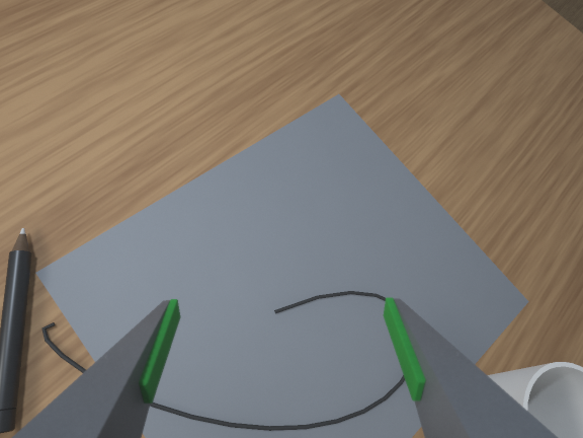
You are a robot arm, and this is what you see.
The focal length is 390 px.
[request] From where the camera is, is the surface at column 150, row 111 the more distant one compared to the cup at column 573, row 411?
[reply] Yes
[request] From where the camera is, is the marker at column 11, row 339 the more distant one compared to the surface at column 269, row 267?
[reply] No
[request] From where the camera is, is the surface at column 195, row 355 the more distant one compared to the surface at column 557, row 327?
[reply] No
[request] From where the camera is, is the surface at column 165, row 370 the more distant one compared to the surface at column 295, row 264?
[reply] No
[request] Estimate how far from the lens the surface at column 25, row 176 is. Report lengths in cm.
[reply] 33.9
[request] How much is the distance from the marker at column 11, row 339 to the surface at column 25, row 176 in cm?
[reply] 14.0
